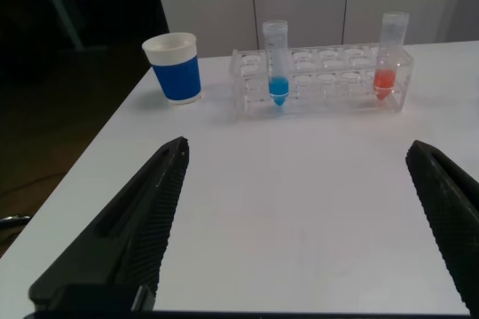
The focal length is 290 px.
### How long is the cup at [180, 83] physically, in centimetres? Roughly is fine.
11 cm

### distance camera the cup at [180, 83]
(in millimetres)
436 mm

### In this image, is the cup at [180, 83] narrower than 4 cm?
no

